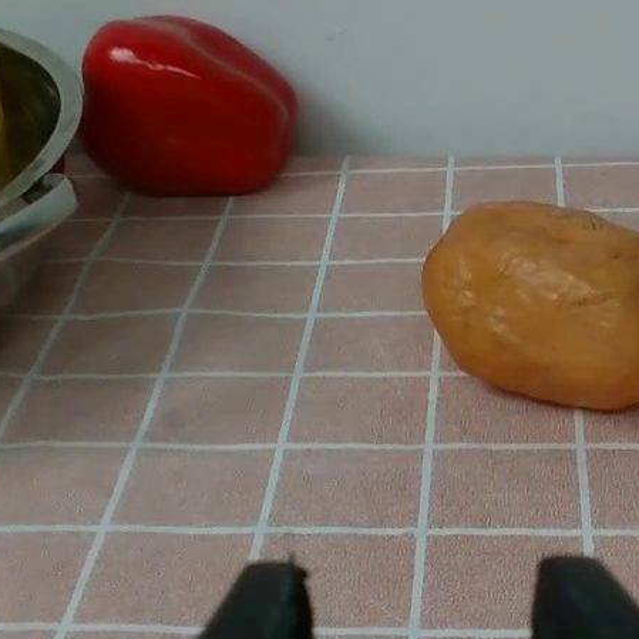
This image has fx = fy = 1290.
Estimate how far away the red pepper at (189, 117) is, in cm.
51.3
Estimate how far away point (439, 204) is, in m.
0.513
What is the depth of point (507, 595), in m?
0.330
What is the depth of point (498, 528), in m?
0.352
